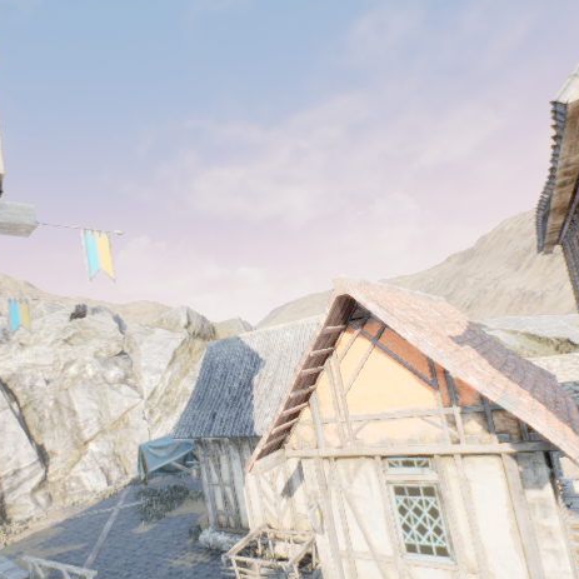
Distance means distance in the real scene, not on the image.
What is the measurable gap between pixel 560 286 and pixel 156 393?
2916 inches

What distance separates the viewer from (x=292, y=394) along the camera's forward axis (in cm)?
683

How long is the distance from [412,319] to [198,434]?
7788mm

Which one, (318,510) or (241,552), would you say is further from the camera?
(241,552)

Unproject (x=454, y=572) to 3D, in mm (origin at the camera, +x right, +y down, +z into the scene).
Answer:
(2681, 4659, 6424)

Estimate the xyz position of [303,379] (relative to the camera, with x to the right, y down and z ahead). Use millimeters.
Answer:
(215, 1629, 7009)

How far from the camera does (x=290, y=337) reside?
12.8 m

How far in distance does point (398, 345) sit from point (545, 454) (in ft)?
8.62

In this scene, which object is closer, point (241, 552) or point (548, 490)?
point (548, 490)

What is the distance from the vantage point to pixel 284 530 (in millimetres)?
9582

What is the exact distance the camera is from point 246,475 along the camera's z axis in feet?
37.0

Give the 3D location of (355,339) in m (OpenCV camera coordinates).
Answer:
(1.16, 0.95, 7.33)

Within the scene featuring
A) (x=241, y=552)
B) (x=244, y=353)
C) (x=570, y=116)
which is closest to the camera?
(x=570, y=116)

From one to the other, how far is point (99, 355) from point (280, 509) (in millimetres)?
31720

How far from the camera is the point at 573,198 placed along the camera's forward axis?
726cm

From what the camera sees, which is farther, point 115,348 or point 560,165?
point 115,348

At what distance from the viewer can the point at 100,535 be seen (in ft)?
44.4

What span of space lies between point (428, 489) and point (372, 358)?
238cm

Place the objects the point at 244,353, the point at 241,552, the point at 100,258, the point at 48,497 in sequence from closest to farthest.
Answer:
the point at 100,258 < the point at 241,552 < the point at 244,353 < the point at 48,497

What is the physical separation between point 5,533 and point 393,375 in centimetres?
1814

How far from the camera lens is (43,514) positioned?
17329mm

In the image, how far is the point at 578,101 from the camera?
3873mm

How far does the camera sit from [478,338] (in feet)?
35.2
